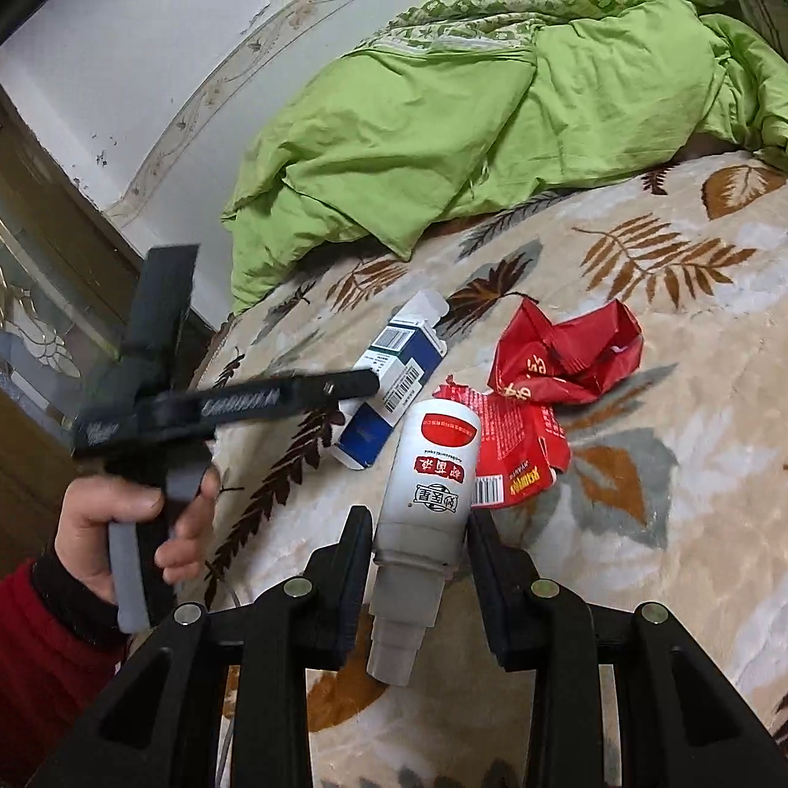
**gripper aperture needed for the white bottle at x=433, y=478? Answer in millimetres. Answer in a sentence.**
To grasp the white bottle at x=433, y=478, the gripper must open about 28 millimetres.

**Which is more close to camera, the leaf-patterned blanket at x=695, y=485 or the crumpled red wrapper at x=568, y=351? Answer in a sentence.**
Between the leaf-patterned blanket at x=695, y=485 and the crumpled red wrapper at x=568, y=351, the one that comes first in depth is the leaf-patterned blanket.

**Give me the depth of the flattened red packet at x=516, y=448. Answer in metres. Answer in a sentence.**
In this image, the depth of the flattened red packet at x=516, y=448 is roughly 0.194 metres.

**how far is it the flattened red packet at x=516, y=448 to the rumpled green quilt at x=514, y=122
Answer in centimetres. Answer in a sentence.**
Going straight from the flattened red packet at x=516, y=448 to the rumpled green quilt at x=514, y=122 covers 43.2 centimetres.

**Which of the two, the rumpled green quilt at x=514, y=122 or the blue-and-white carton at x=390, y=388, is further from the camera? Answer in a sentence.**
Between the rumpled green quilt at x=514, y=122 and the blue-and-white carton at x=390, y=388, the one lying at greater depth is the rumpled green quilt.

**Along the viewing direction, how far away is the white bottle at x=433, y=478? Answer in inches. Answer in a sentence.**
Looking through the camera, the white bottle at x=433, y=478 is about 4.6 inches away.

